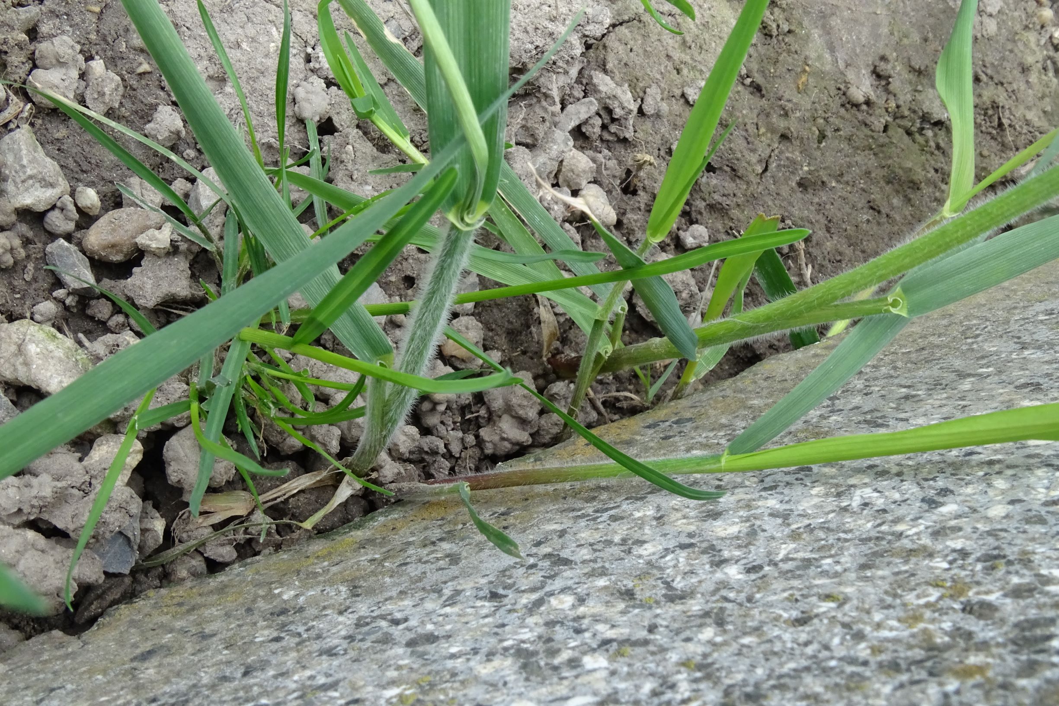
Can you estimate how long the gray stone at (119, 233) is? Around 0.6 inches long.
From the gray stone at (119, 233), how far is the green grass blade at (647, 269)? Looks like 3.8 inches.
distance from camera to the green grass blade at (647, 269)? Approximately 5.4 inches.
